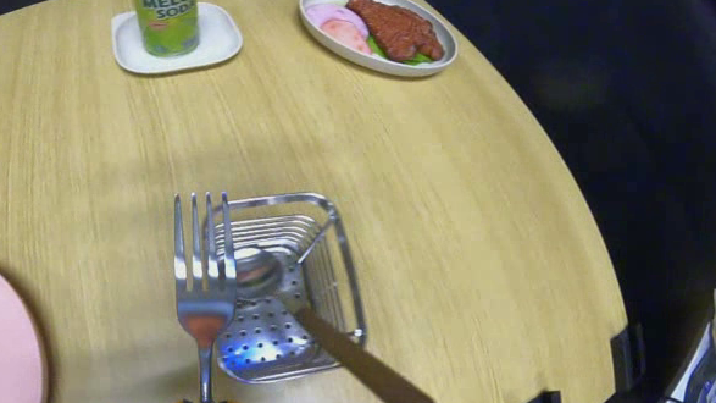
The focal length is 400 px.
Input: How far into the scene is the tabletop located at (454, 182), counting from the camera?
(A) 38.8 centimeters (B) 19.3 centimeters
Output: (A) 38.8 centimeters
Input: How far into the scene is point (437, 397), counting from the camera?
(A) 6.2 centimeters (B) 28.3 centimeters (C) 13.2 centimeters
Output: (B) 28.3 centimeters
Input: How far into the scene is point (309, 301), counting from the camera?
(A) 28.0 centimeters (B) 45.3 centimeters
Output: (A) 28.0 centimeters
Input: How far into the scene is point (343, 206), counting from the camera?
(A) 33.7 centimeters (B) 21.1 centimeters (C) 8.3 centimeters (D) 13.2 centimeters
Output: (A) 33.7 centimeters
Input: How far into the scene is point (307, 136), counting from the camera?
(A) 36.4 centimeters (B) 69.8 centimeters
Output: (A) 36.4 centimeters
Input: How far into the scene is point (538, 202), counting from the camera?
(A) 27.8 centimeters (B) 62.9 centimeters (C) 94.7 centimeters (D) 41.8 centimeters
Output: (D) 41.8 centimeters
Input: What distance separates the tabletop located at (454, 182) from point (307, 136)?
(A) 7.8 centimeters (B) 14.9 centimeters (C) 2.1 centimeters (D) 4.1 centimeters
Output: (B) 14.9 centimeters
